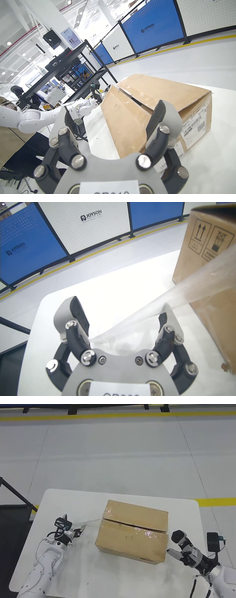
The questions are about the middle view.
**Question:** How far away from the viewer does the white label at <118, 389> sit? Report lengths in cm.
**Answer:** 4.9 cm.

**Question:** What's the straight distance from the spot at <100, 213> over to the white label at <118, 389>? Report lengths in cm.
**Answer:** 224.6 cm.

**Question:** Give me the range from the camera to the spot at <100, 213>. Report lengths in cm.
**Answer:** 153.9 cm.

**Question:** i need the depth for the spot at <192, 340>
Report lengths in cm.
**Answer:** 16.0 cm.

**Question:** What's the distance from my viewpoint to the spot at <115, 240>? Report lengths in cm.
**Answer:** 204.0 cm.

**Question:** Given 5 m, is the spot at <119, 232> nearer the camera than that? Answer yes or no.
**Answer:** Yes.

